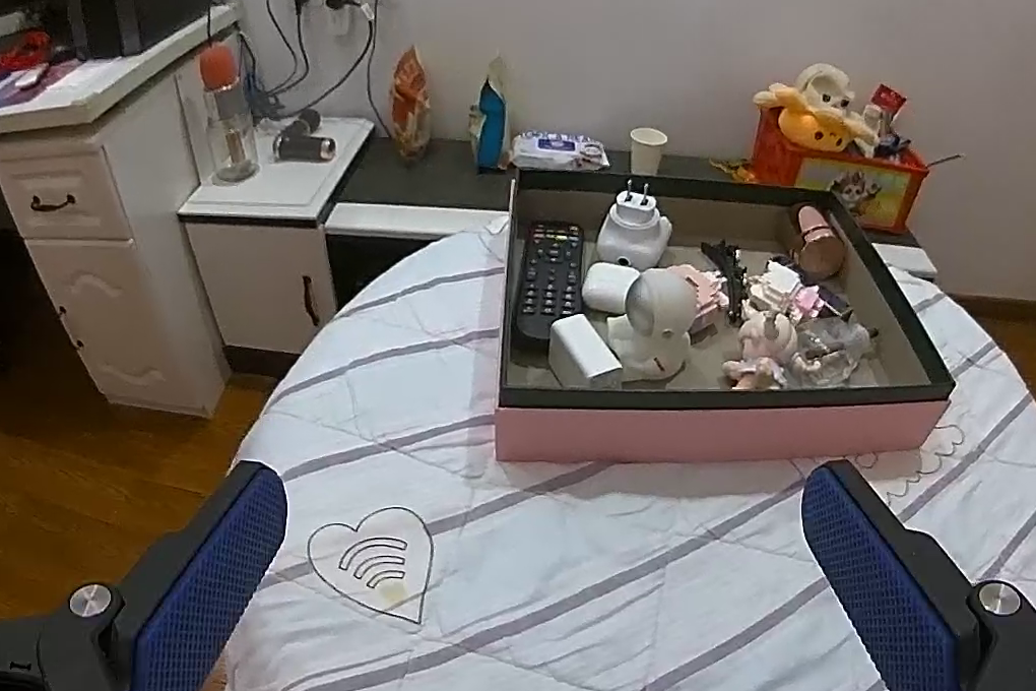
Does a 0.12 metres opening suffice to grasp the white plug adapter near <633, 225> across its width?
Yes.
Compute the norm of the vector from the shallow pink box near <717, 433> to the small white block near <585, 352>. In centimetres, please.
8.9
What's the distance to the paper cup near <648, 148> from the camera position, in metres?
1.206
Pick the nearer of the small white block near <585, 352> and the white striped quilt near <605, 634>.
white striped quilt
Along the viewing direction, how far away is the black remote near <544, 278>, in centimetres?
44.7
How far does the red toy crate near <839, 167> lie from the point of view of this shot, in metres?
1.082
